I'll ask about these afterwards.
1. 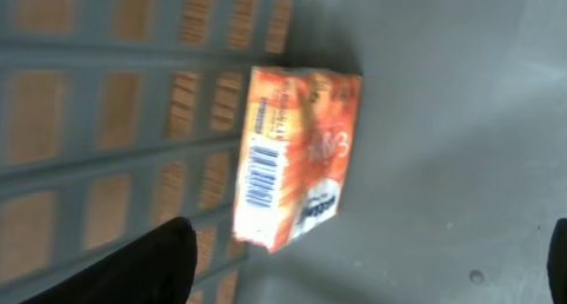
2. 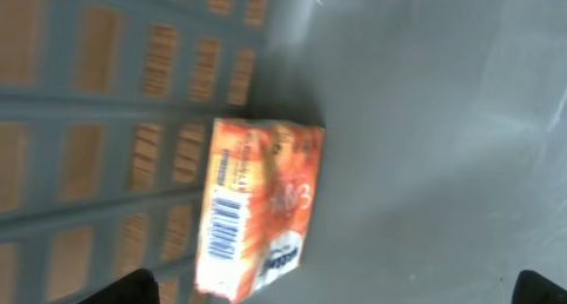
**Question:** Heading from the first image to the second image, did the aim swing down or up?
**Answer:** up

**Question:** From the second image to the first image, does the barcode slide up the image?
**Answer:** yes

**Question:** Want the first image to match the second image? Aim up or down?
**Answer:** up

